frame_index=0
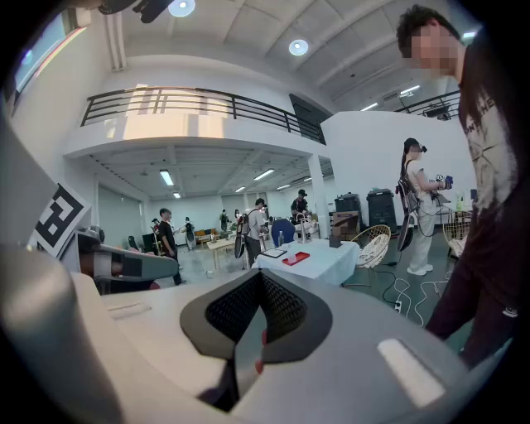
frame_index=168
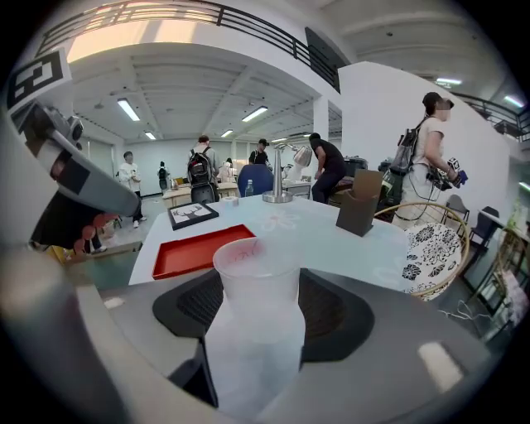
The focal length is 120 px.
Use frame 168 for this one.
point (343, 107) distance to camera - 2.20 m
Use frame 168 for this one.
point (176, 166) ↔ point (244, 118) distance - 3.66 m
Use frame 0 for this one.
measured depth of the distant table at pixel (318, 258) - 0.79 m
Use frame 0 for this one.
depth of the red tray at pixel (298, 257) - 0.87 m
